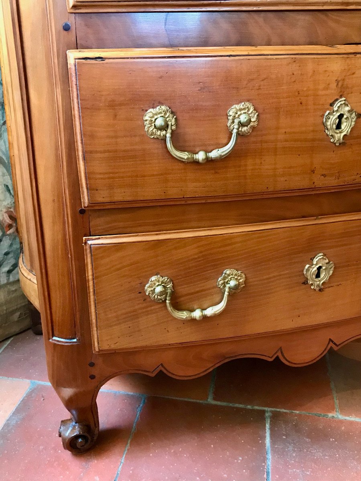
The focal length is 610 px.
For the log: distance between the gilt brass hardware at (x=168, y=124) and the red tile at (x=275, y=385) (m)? 0.582 metres
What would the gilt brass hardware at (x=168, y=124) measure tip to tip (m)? 0.151 metres
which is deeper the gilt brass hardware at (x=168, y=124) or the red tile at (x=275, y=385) The red tile
